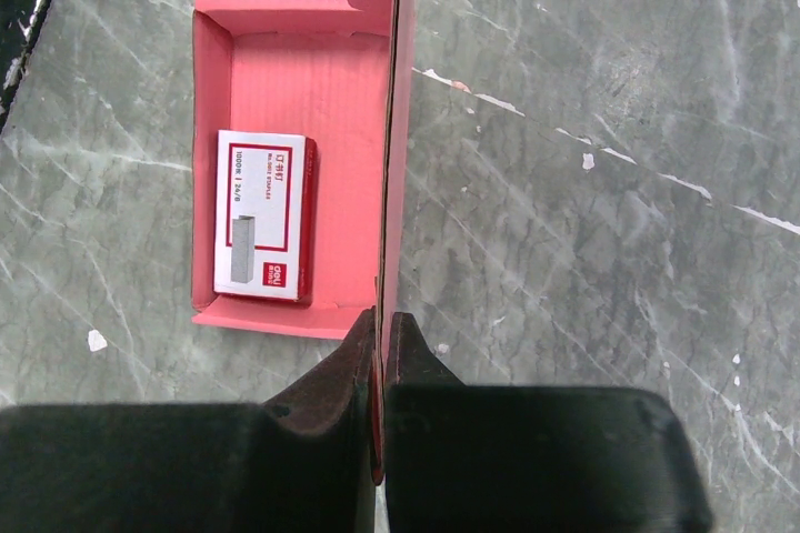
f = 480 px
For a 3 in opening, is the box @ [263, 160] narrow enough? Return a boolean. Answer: true
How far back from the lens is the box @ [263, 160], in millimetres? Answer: 198
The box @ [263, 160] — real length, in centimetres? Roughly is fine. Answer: 7
